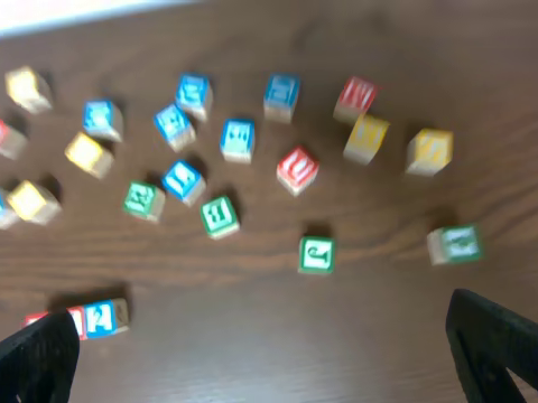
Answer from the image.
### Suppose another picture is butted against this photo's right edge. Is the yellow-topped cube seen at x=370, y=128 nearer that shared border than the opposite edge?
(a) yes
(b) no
(a)

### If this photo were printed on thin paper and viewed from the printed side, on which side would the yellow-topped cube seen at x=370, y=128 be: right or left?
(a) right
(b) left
(a)

